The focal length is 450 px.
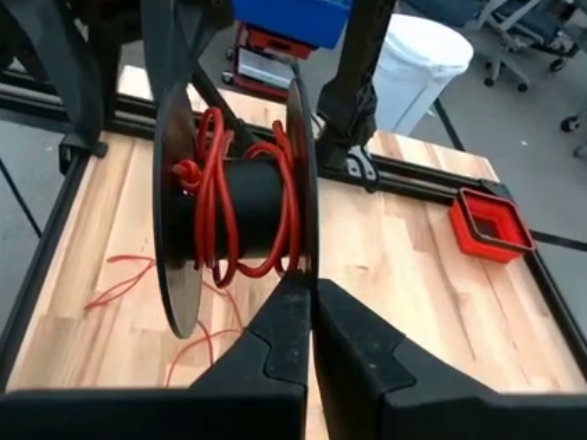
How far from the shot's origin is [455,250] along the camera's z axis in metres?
0.745

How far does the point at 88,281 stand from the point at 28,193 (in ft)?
3.673

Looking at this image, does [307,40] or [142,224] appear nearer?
[142,224]

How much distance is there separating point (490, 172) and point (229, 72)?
5.045 feet

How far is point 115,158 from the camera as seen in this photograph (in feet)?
2.020

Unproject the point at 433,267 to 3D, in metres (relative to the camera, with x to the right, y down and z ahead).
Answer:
(0.213, 0.072, 0.699)

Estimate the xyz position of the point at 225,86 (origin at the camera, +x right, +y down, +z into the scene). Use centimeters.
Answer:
(-33.4, -64.7, 215.5)

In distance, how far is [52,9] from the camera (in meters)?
0.150

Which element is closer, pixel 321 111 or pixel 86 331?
pixel 86 331

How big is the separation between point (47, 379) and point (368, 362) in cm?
43.8

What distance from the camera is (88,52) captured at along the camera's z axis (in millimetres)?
162

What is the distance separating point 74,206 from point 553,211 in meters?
2.592

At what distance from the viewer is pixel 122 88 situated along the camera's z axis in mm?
717

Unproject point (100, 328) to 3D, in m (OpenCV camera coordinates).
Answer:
(-0.202, 0.113, 0.456)

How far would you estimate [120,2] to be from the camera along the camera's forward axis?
0.193 m

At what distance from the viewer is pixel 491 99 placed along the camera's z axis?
10.672ft

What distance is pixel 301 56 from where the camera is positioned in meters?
2.116

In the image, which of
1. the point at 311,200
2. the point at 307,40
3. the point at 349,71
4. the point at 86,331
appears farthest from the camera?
the point at 307,40

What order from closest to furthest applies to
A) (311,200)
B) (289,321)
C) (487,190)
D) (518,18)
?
(289,321), (311,200), (487,190), (518,18)

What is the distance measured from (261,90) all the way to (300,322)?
216.7cm

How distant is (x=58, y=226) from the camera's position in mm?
514

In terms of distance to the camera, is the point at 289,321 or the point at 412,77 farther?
the point at 412,77

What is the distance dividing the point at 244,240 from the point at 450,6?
2874 mm
